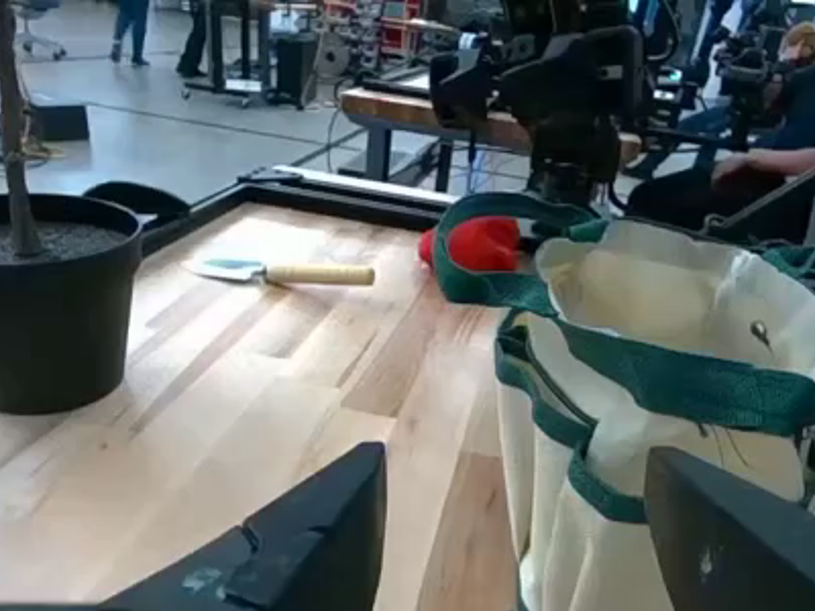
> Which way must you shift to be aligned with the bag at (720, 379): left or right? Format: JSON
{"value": "right"}
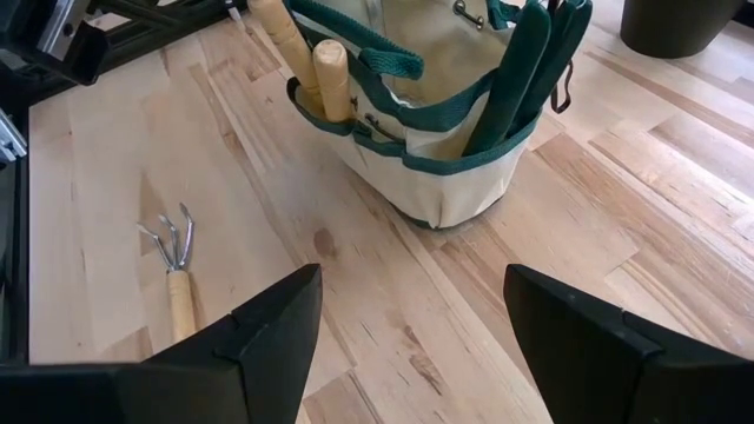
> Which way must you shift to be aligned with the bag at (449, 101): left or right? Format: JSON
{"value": "right"}
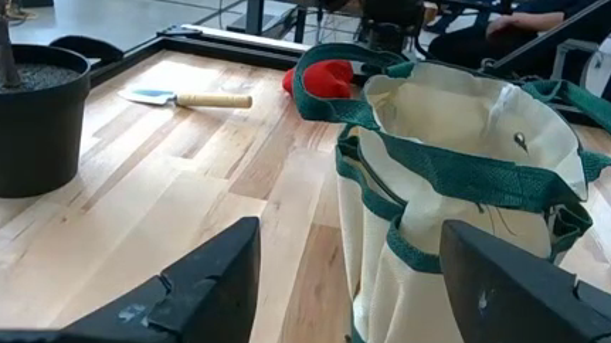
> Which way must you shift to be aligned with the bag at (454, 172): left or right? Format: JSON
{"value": "right"}
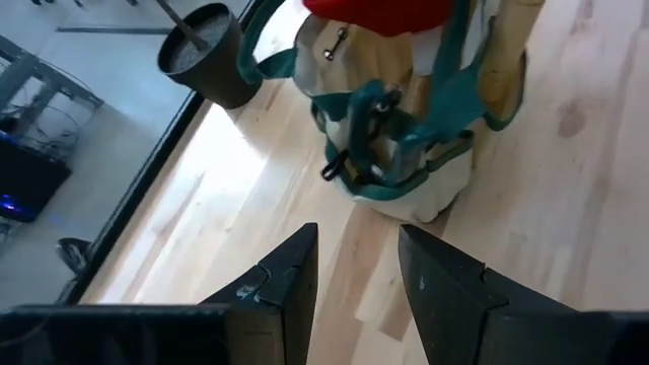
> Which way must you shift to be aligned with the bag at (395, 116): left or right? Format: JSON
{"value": "right"}
